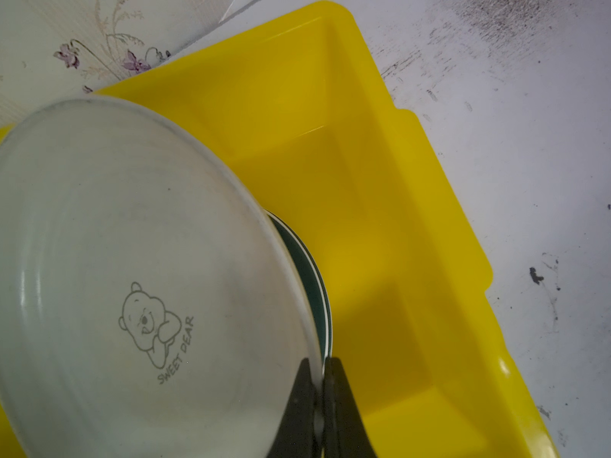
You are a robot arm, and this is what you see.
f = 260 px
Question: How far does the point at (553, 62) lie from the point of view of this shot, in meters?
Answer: About 0.220 m from the camera.

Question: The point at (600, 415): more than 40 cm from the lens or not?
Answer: Nope.

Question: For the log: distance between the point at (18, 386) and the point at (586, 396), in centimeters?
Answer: About 35.6 cm, straight-line.

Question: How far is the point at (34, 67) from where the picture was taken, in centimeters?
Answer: About 26.2 cm.

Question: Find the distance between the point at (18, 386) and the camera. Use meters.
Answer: I'd estimate 0.150 m.

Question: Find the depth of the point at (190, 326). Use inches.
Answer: 4.9 in from the camera.

